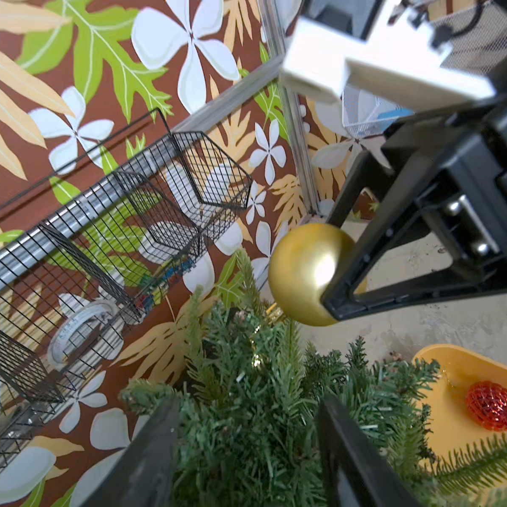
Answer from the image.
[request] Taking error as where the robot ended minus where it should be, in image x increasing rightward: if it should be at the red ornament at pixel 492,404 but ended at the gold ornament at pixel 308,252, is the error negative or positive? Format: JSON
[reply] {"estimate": "negative"}
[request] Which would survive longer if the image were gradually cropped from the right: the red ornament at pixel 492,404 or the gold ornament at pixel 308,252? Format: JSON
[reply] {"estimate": "the gold ornament"}
